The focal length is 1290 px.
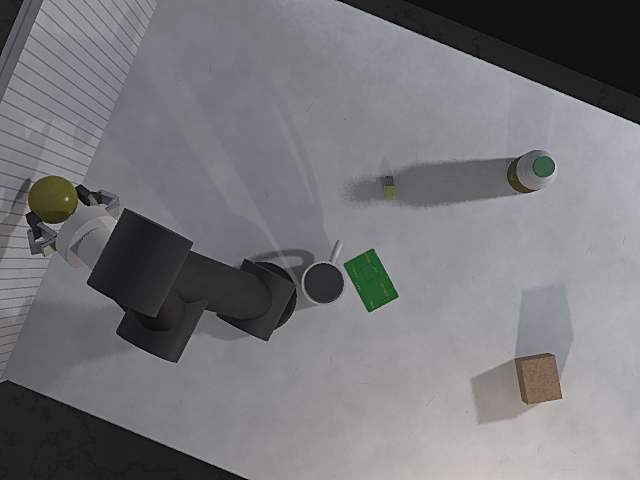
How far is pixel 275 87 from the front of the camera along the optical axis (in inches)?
78.96

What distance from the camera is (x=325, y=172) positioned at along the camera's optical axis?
200.3cm

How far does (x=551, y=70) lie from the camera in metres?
2.893

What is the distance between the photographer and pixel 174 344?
1515 mm

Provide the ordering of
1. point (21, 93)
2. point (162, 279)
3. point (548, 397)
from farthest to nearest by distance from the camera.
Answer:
point (548, 397)
point (21, 93)
point (162, 279)

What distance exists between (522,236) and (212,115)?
1.699 feet

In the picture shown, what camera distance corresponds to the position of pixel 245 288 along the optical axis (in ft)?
5.415

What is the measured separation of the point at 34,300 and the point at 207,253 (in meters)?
0.278

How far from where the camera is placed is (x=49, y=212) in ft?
5.343

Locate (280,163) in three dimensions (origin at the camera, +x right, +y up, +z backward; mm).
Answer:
(-61, 119, -2003)

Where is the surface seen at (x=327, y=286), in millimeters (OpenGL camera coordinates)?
(12, -72, -1996)

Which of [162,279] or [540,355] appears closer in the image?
[162,279]

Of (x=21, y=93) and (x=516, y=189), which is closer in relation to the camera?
(x=21, y=93)

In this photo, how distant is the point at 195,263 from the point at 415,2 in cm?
155.2

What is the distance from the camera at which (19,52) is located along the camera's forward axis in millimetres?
1407

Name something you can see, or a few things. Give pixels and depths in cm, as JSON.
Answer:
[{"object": "mug", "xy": [324, 280], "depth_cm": 199.6}, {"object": "box", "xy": [538, 378], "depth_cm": 193.9}]

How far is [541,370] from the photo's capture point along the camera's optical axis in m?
1.939

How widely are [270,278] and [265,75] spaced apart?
0.387 m
